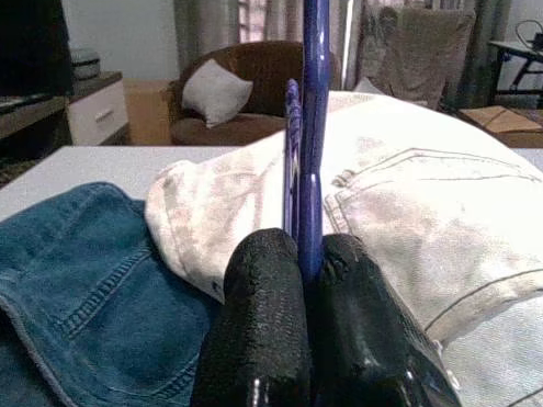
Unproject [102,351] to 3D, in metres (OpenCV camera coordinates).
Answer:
(-0.092, 0.081, 0.237)

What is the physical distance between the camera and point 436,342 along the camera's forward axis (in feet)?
0.599

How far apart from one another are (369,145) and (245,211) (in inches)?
3.97

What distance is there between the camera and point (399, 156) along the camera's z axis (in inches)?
11.52

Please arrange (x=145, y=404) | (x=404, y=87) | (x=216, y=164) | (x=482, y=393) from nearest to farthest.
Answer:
(x=482, y=393)
(x=145, y=404)
(x=216, y=164)
(x=404, y=87)

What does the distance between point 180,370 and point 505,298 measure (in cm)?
16.8

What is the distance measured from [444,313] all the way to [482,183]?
98mm

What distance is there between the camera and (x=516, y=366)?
0.162 metres

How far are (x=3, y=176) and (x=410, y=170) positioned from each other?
1.315 meters

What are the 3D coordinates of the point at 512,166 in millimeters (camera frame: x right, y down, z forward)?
(150, -23, 279)

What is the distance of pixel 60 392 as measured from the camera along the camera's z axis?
198mm

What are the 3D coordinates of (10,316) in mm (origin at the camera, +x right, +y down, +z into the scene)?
(-119, 52, 199)

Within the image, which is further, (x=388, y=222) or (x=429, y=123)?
(x=429, y=123)

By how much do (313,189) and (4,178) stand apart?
1407 mm

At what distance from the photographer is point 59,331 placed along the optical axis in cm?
22.3

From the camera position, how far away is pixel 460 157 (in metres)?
0.285

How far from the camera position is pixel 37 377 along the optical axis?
0.710ft

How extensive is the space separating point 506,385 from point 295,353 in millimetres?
139

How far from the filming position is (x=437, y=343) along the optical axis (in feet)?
0.597

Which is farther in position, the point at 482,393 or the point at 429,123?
the point at 429,123

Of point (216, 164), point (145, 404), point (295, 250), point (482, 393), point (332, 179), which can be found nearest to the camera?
point (295, 250)

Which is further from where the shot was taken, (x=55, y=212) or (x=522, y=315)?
(x=55, y=212)

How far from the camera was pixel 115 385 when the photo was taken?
0.222 m
